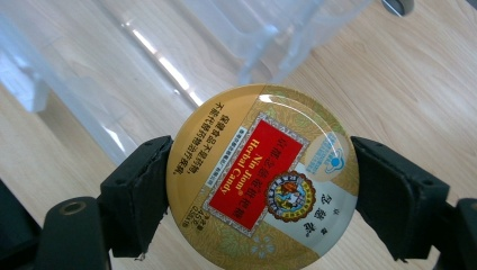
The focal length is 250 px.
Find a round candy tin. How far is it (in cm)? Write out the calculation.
Location: (263, 182)
Endpoints: (167, 176), (358, 176)
Span in pixels = 358 - 167 = 191 px
True span: about 6.5 cm
Depth = focal length * true span / span in pixels = 250 * 6.5 / 191 = 8.5 cm
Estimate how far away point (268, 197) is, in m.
0.081
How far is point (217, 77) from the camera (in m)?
0.292
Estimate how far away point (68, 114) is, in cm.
26.6
